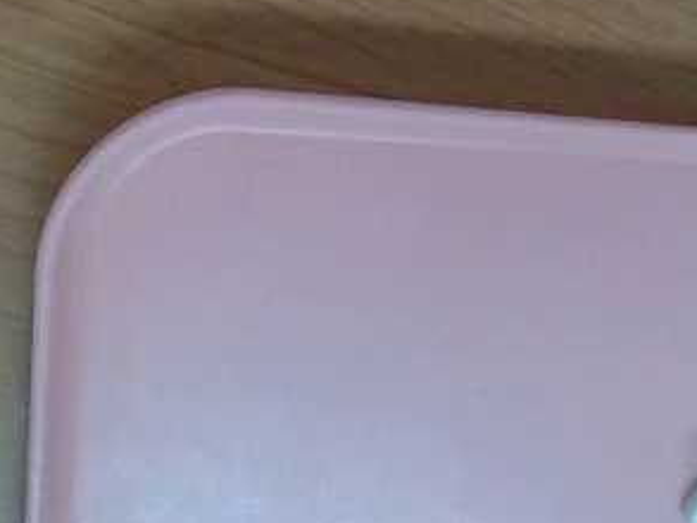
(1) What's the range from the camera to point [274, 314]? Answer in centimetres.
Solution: 18.6 cm
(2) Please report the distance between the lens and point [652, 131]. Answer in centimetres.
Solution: 18.8 cm
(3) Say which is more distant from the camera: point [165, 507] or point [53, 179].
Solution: Point [165, 507]
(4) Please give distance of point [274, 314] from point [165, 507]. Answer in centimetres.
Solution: 4.7 cm
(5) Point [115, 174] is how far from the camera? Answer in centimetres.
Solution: 16.5 cm
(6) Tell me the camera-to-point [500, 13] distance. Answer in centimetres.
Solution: 17.9 cm
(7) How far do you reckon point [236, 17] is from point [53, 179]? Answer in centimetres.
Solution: 4.4 cm
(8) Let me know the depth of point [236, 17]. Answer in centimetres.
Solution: 16.5 cm
